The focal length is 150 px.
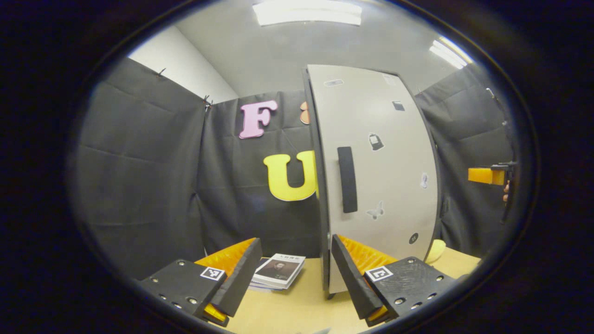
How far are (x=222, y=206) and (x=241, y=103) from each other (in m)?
0.911

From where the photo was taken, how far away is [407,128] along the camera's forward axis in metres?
0.346

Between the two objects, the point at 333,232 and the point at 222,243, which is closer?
the point at 333,232

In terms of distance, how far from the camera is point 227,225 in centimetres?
85.2

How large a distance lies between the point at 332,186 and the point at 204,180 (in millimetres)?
911

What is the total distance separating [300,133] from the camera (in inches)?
37.59

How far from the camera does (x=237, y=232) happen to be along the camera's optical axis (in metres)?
0.852

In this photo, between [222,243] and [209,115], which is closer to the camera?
[222,243]

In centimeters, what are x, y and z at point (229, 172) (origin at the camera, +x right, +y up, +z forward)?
(-44.6, -3.2, 91.6)

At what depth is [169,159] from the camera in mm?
673

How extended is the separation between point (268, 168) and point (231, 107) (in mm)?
682

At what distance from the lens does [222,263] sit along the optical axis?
0.081 metres

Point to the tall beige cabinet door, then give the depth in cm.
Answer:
(376, 176), 33.0 cm

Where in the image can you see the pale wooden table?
[297, 301]

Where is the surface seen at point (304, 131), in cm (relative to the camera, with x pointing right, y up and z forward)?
(5.7, 28.4, 95.5)

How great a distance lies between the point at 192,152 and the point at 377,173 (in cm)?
109.8

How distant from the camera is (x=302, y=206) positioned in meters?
0.840

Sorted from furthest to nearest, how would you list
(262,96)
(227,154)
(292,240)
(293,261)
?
(262,96), (227,154), (292,240), (293,261)

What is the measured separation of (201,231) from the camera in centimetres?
79.6

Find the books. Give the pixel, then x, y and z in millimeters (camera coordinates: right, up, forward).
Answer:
(278,271), at (-75, -506, 493)
